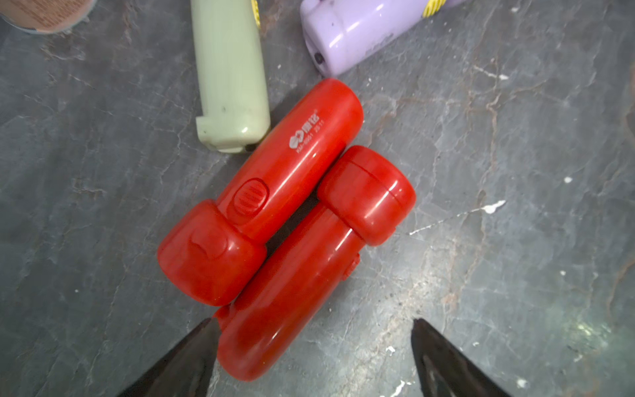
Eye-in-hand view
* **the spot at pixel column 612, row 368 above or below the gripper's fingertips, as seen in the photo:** below
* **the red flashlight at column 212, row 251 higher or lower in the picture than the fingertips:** higher
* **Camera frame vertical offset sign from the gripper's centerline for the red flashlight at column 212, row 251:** up
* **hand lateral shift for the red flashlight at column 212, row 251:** left: 45 millimeters
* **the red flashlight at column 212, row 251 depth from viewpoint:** 98 millimeters
